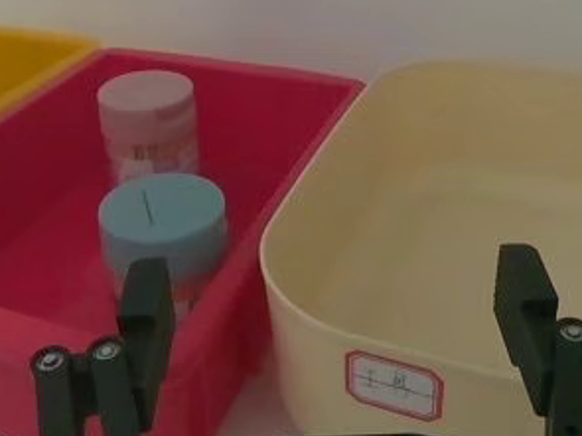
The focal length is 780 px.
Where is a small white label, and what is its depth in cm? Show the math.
Pixel: (397, 379)
Edges: (347, 372), (443, 400)
Size in pixels = sqrt((443 - 347)^2 + (400 - 372)^2) = 100 px
Real size: about 3.2 cm
Distance = focal length * real size / size in pixels = 780 * 3.2 / 100 = 25.0 cm
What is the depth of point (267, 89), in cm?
45.2
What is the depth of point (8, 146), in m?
0.41
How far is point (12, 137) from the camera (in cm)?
40.9
